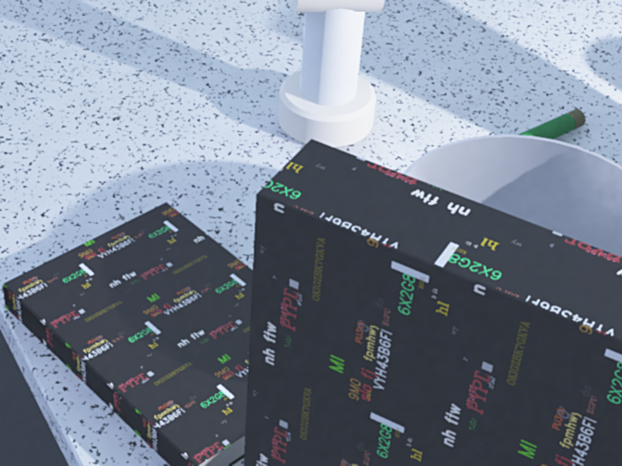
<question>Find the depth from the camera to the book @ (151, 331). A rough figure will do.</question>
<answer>925 millimeters</answer>
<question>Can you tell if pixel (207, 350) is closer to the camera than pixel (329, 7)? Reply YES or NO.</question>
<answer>YES</answer>
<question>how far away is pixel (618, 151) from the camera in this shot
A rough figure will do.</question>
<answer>1171 millimeters</answer>
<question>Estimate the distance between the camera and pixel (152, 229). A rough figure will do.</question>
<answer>1011 millimeters</answer>
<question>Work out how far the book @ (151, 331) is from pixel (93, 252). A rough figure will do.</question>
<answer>96 millimeters</answer>
